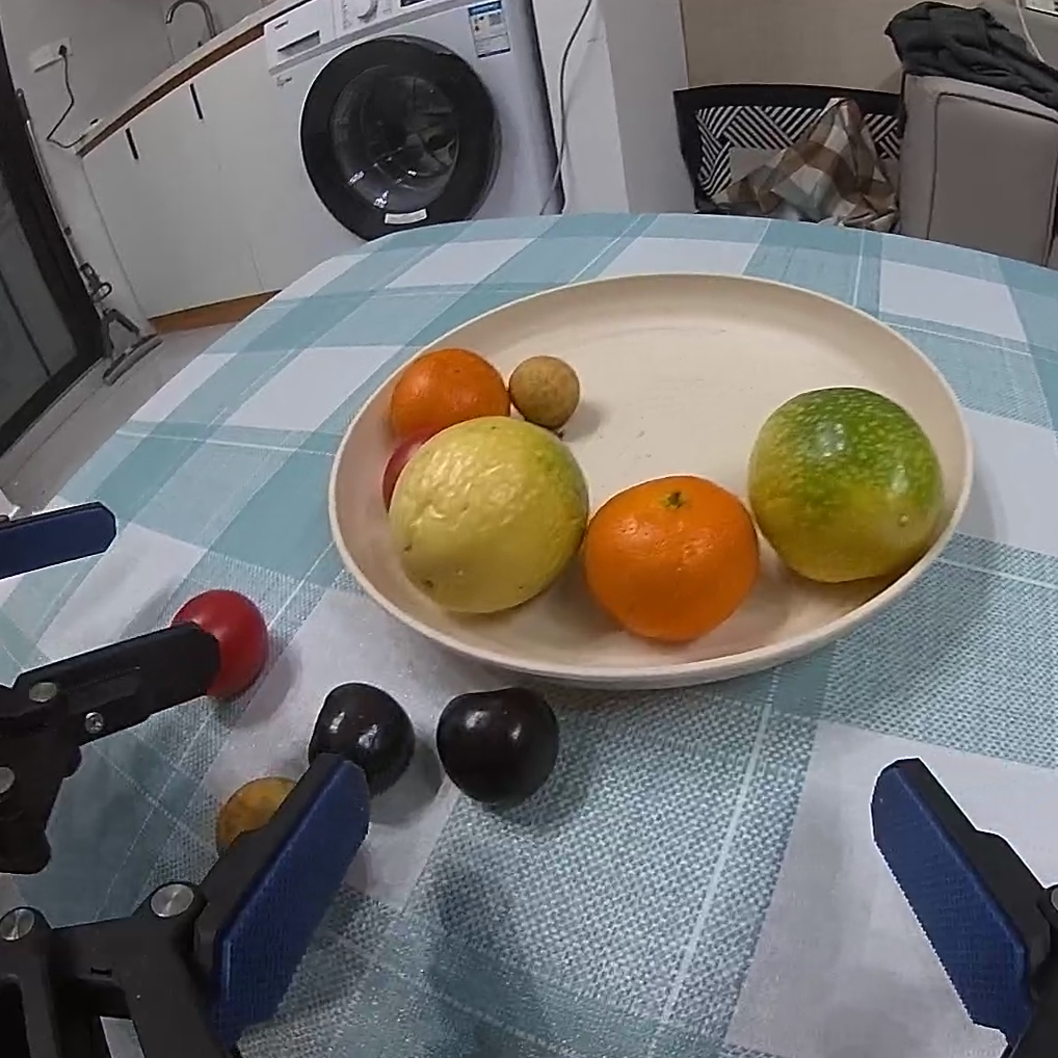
<question>If the photo were rotated 360 degrees, which side would the cream oval plate near 694,333 end up on, left or right?
(1) left (2) right</question>
<answer>(2) right</answer>
<question>Would denying that the small brown fruit near 546,392 is to the left of the small yellowish fruit near 253,805 be a mistake?
(1) yes (2) no</question>
<answer>(2) no</answer>
<question>After swapping the positions of the green-and-yellow mottled fruit near 845,483 and the small yellowish fruit near 253,805 in an editor, which side of the green-and-yellow mottled fruit near 845,483 is the small yellowish fruit near 253,805 on, left or right?
(1) left (2) right</question>
<answer>(2) right</answer>
<question>Suppose the frame gets spun around a half turn. Would the green-and-yellow mottled fruit near 845,483 then be to the left or right of the small brown fruit near 546,392?
(1) right (2) left</question>
<answer>(2) left</answer>
